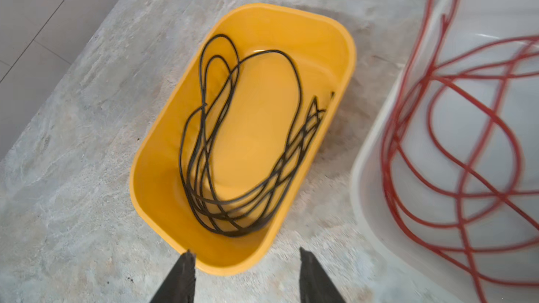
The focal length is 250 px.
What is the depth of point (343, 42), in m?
0.232
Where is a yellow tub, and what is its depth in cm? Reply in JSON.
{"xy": [153, 186], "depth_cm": 27.4}
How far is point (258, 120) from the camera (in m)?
0.296
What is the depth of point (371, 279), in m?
0.214
